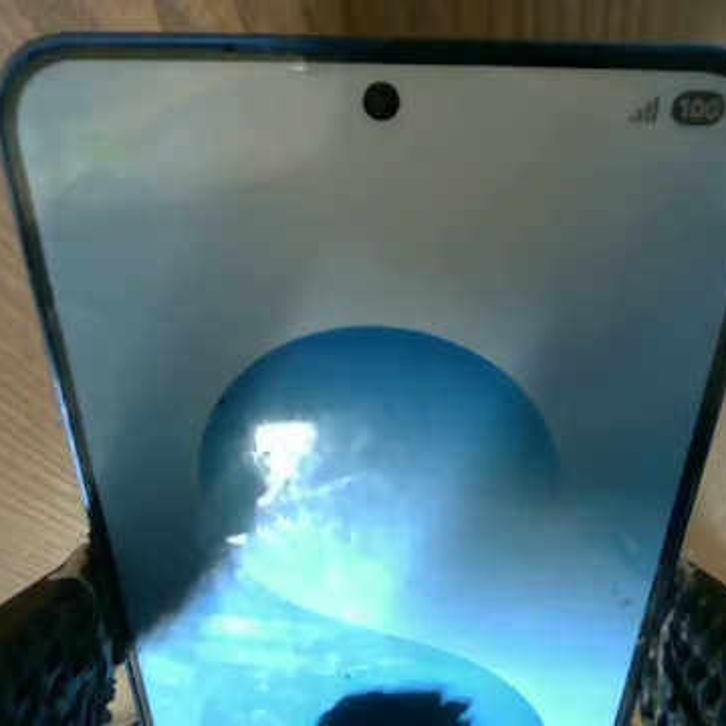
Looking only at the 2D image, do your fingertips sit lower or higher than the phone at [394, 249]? lower
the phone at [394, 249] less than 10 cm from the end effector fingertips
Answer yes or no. yes
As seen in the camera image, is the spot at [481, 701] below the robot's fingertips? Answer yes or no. yes
